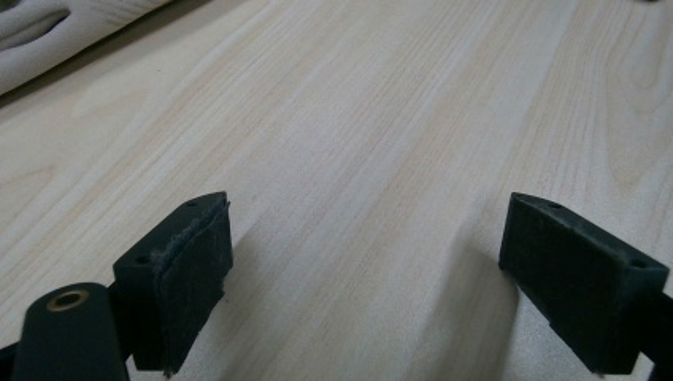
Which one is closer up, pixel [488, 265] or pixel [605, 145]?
pixel [488, 265]

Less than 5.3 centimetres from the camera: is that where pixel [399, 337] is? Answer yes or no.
no

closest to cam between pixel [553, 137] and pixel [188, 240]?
pixel [188, 240]

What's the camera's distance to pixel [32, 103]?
13.2 centimetres

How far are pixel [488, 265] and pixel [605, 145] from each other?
6.8 centimetres

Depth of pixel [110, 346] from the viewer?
4.8 centimetres

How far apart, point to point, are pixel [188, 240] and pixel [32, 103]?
11.6 centimetres

